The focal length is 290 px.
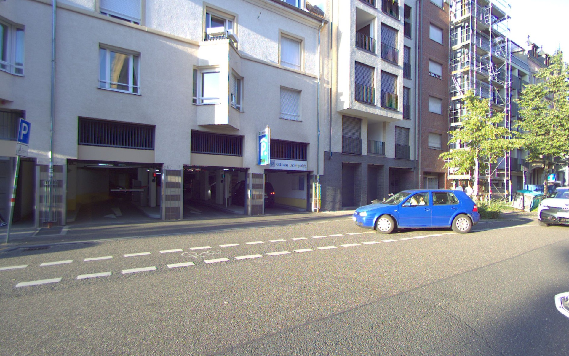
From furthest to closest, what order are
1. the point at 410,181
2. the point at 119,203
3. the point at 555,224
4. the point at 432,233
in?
the point at 410,181
the point at 119,203
the point at 555,224
the point at 432,233

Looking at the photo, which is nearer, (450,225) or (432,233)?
(432,233)

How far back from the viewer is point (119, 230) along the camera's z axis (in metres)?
9.44

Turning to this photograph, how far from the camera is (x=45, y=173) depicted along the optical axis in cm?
1000

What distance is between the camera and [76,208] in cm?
1469

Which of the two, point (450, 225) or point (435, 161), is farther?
point (435, 161)

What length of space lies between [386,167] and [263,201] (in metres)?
8.96

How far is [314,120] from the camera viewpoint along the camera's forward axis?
54.4 feet

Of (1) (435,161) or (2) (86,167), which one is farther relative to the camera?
(1) (435,161)

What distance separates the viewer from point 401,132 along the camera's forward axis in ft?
70.1

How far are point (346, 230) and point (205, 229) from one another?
4772 mm

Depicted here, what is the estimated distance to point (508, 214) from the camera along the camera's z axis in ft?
50.3

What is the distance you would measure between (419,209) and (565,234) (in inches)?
165

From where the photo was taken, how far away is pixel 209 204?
1752 cm

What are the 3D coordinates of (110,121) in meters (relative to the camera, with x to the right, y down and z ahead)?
(-6.79, -2.18, 11.25)

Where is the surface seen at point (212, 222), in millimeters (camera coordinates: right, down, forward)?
(-2970, 1595, 11593)

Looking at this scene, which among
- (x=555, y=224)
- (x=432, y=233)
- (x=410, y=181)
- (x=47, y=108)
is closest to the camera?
(x=432, y=233)

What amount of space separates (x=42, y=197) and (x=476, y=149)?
20387 millimetres

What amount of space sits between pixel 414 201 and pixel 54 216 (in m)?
12.8

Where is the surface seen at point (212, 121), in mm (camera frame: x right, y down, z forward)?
(-3253, -2450, 12707)

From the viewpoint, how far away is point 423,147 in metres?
22.7

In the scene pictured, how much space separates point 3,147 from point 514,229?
17.2 metres

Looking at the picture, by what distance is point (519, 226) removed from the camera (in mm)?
10739
